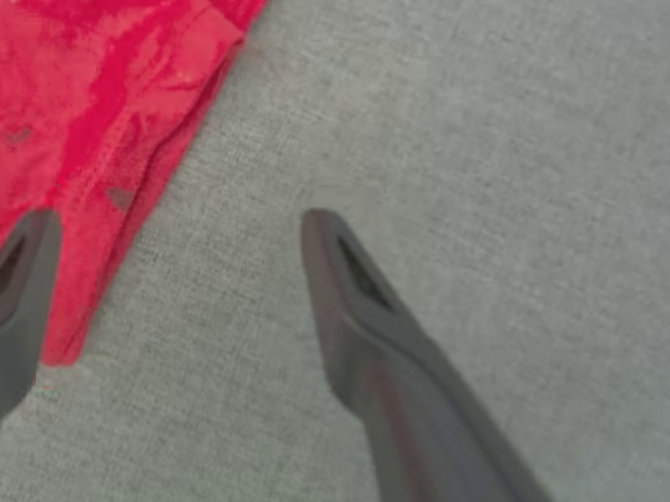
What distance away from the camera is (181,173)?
0.167 m

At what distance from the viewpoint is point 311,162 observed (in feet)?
0.587

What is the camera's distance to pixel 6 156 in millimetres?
149

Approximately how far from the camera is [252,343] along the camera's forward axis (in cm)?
17.8

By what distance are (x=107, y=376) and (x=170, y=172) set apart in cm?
6.1

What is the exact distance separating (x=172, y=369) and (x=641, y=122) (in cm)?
16.1

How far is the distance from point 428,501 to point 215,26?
0.127 m

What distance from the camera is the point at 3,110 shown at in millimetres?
148

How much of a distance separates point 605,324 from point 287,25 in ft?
0.430

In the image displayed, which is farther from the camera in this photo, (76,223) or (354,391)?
(76,223)

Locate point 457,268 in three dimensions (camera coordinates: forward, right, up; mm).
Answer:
(195, 34, -4)

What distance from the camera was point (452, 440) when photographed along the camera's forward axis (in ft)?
0.244

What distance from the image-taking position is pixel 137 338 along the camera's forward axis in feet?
0.552

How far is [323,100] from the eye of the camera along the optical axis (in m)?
0.179

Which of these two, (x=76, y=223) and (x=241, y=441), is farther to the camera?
(x=241, y=441)

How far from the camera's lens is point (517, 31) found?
0.198m

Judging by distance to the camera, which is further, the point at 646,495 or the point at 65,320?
the point at 646,495

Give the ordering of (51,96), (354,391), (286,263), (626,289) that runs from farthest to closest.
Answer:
(626,289) → (286,263) → (51,96) → (354,391)

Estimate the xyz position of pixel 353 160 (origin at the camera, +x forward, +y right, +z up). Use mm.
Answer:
(183, 5, 27)

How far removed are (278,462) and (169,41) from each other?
0.404ft

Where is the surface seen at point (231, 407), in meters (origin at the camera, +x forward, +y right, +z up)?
(0.178, -0.030, -0.045)

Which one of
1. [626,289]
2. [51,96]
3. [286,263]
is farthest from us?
[626,289]

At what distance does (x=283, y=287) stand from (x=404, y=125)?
0.059 meters
